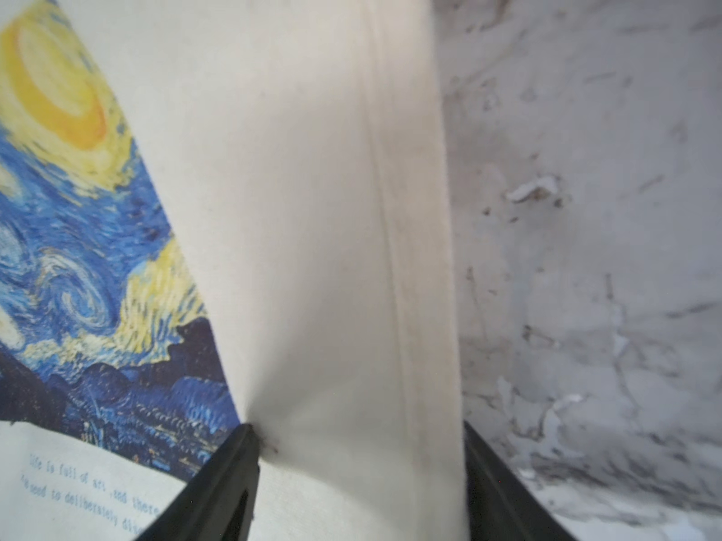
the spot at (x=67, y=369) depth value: 4.8 inches
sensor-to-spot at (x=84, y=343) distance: 4.5 inches
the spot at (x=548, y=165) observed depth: 2.9 inches
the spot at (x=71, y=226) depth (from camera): 3.7 inches
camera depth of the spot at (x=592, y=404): 3.3 inches
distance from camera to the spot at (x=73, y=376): 4.8 inches
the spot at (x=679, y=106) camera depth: 2.5 inches
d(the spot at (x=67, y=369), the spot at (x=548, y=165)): 7.4 inches
